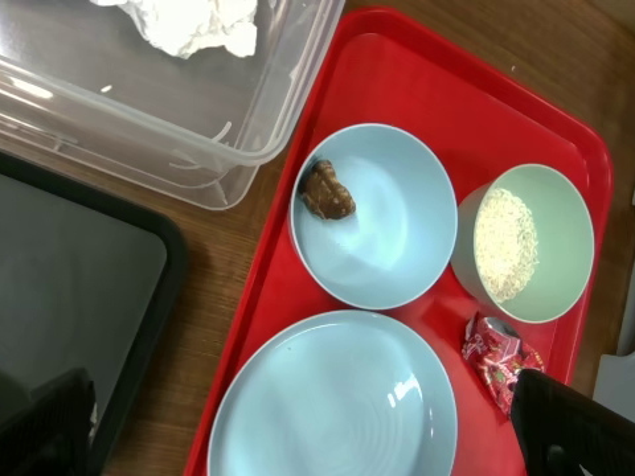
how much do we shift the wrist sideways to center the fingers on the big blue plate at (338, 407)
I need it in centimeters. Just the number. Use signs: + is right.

2.2

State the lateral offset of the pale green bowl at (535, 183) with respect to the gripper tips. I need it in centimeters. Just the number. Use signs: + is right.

18.3

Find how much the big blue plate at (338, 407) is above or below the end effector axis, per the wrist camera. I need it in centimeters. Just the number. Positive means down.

17.5

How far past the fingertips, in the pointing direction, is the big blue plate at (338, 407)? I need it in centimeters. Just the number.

15.5

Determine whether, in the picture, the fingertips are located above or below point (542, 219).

below

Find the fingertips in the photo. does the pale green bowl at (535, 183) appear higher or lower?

higher

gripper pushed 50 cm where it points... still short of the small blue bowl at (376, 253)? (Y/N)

N

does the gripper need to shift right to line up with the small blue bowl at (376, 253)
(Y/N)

Y

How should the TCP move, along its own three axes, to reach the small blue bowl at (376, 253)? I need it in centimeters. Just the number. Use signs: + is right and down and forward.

[5.2, 7.9, 21.5]

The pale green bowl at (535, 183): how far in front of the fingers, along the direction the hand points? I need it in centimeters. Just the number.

25.9

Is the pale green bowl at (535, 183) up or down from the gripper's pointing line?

down

